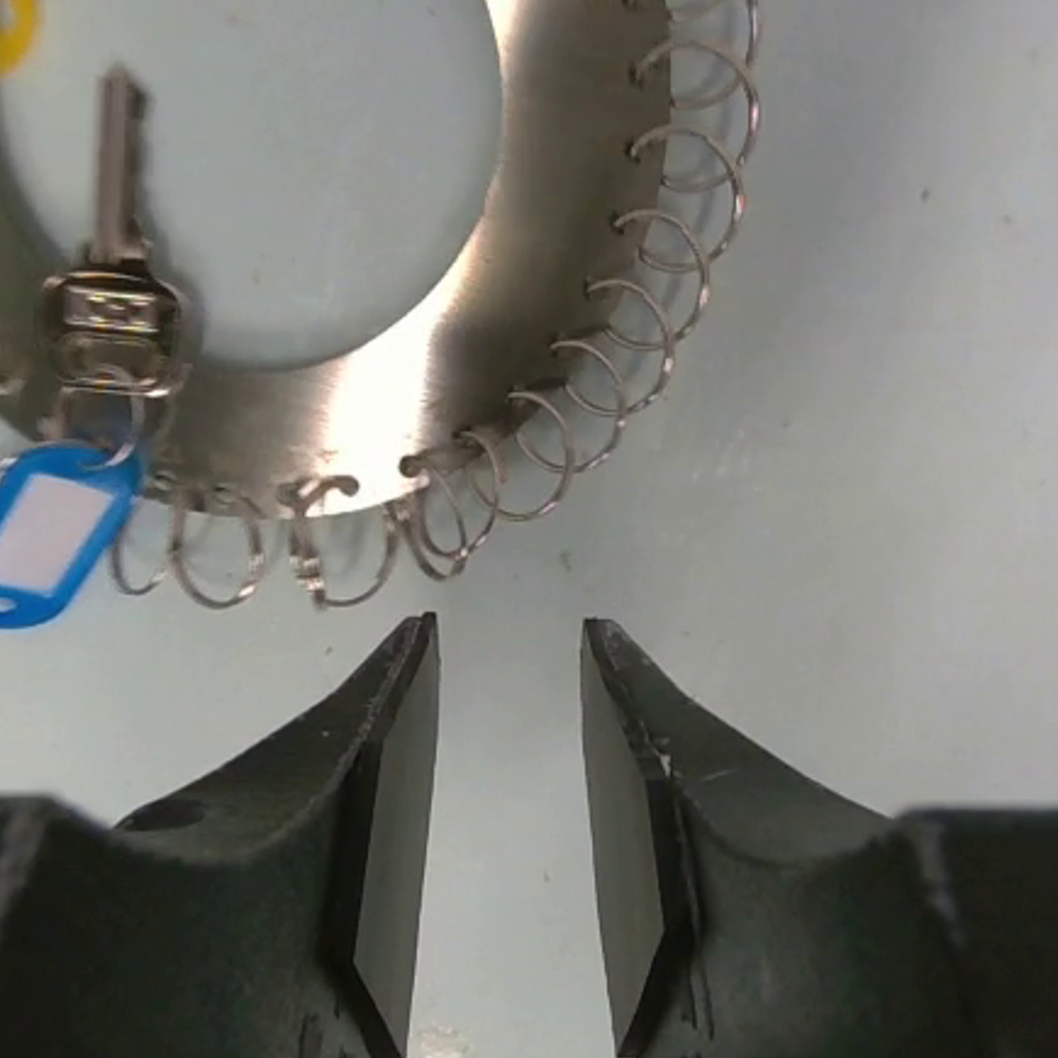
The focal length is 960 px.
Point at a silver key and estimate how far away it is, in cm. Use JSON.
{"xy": [110, 318], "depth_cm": 16.8}
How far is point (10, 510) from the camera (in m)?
0.17
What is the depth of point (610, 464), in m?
0.18
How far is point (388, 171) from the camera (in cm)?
16.4
